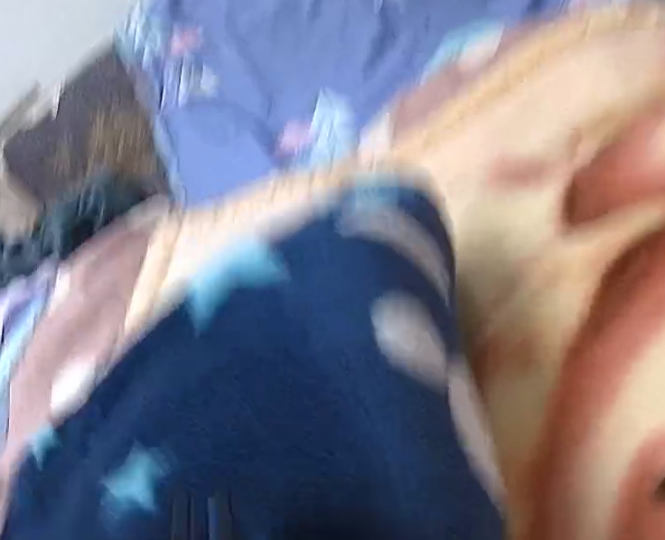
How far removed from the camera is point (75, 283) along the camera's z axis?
679mm

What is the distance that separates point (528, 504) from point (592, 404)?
1.78 inches

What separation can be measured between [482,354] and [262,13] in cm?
90.0

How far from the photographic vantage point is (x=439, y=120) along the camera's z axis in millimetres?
632

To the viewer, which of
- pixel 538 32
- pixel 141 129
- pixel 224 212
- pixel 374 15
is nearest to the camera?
pixel 538 32

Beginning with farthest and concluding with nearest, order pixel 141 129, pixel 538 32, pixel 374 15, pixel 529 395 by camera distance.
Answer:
pixel 141 129
pixel 374 15
pixel 538 32
pixel 529 395

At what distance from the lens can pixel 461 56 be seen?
682 millimetres

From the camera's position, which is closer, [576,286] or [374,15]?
[576,286]

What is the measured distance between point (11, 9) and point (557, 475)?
1.460 meters

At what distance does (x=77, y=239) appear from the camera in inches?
38.62

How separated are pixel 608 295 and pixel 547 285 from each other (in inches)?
1.27

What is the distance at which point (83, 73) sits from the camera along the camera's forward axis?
1.094 m

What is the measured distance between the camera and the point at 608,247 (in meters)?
0.243

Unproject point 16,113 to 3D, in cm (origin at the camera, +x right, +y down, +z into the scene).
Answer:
(-75.4, -42.6, 119.8)

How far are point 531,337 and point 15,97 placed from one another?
144.9cm

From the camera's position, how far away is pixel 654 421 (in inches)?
6.58

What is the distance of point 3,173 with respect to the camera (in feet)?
3.917

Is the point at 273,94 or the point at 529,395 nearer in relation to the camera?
the point at 529,395

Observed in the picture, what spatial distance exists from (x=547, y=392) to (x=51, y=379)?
0.571m

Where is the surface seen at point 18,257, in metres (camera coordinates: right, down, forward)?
(-0.618, -0.042, 0.989)

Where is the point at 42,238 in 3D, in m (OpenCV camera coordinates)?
(-0.583, -0.080, 1.032)

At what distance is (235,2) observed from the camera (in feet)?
3.167

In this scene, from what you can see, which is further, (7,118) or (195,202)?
(7,118)
